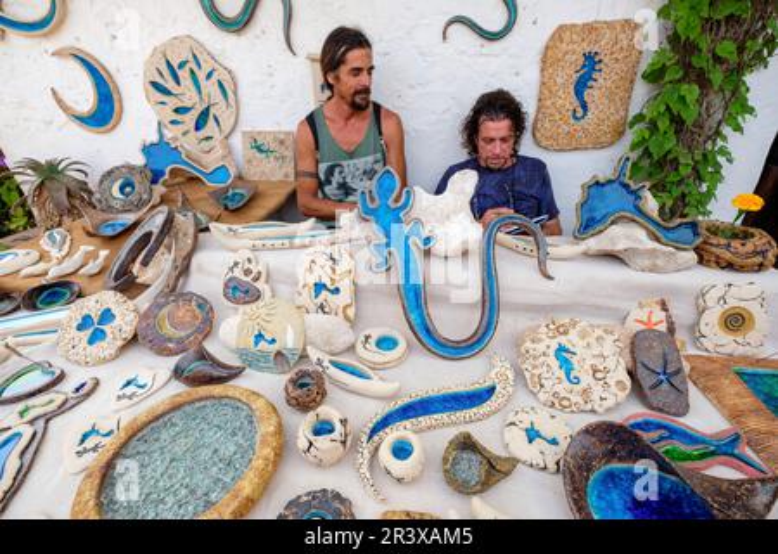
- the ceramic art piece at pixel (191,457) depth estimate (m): 0.957
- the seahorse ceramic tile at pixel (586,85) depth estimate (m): 1.687
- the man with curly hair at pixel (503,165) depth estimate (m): 1.641
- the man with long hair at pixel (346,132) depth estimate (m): 1.724
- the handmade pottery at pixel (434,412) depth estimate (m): 1.049
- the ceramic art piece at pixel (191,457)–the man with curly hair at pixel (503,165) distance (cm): 126.6
